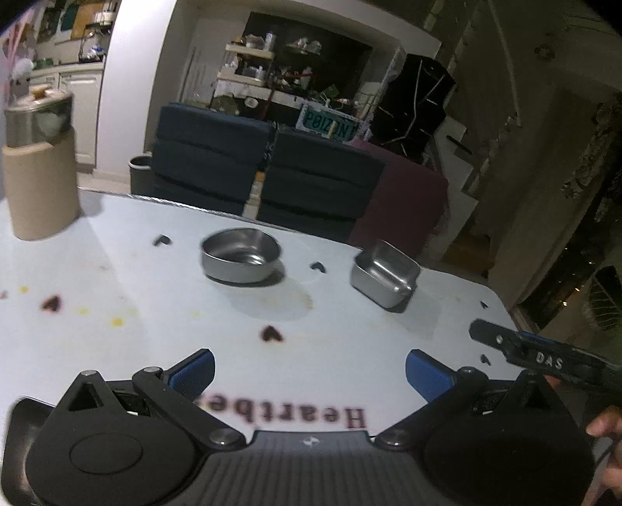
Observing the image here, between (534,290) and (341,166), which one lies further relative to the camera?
(534,290)

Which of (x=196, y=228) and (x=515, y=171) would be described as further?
(x=515, y=171)

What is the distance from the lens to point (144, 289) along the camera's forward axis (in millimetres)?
335

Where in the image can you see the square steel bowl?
(385, 276)

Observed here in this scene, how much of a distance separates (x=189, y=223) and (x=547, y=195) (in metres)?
2.940

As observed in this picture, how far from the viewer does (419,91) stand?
58.40 inches

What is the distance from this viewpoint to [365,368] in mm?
369

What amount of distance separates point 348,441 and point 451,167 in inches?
91.51

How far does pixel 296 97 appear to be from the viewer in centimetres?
161.5

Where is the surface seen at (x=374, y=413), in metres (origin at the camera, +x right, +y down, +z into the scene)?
(0.077, 0.156, 0.321)

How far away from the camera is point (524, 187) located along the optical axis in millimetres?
2243

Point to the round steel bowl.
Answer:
(241, 255)

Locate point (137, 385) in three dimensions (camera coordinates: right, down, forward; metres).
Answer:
(-0.056, 0.033, 0.078)

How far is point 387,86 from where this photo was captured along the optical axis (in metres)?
1.489

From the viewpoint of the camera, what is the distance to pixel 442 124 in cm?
166.0

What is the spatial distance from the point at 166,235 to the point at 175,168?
1.781 feet

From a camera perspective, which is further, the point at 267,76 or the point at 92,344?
the point at 267,76

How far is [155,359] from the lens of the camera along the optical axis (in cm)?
27.7

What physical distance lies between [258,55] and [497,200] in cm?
250.3
